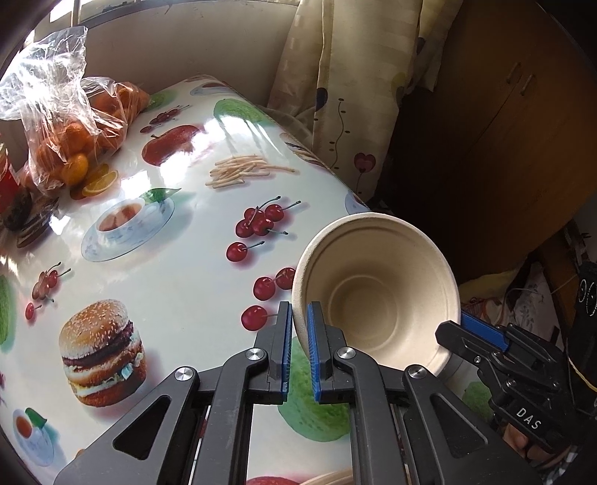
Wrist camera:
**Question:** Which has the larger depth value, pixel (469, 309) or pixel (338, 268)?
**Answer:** pixel (469, 309)

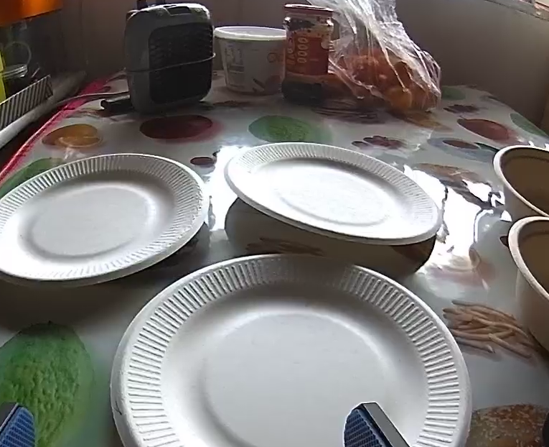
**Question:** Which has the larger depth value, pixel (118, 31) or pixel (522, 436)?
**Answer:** pixel (118, 31)

